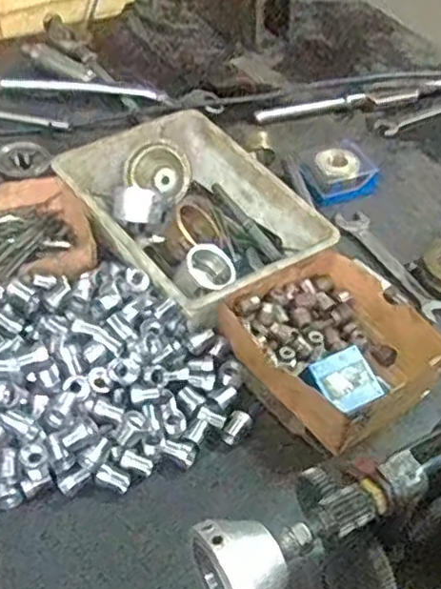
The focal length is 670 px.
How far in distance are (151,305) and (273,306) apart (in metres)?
0.108

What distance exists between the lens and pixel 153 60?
3.245 feet

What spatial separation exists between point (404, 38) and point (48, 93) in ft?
1.813

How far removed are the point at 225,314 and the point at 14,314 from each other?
0.181 m

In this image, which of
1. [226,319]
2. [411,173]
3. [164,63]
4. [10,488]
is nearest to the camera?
[10,488]

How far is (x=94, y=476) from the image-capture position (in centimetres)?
48.9

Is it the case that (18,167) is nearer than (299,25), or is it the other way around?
(18,167)

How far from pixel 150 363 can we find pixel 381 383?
195mm

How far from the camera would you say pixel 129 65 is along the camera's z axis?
0.997 meters

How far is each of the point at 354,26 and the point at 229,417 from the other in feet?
2.500

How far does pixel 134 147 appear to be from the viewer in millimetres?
732

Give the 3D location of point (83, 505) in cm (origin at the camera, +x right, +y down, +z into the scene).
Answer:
(-10.4, 16.0, 48.6)

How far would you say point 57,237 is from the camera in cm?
66.8

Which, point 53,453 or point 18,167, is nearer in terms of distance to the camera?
point 53,453

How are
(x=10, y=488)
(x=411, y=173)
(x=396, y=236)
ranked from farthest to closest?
(x=411, y=173)
(x=396, y=236)
(x=10, y=488)

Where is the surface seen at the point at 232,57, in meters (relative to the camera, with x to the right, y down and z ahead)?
(0.016, -0.315, 0.989)

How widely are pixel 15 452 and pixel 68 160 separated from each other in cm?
32.8

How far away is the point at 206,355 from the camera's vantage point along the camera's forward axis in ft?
1.929

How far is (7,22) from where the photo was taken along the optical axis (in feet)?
6.865

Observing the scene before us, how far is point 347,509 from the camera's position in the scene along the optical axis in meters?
0.314

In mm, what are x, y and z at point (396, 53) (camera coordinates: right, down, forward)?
(256, -341, 1063)

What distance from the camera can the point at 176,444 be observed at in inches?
20.34

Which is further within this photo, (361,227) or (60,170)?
(361,227)
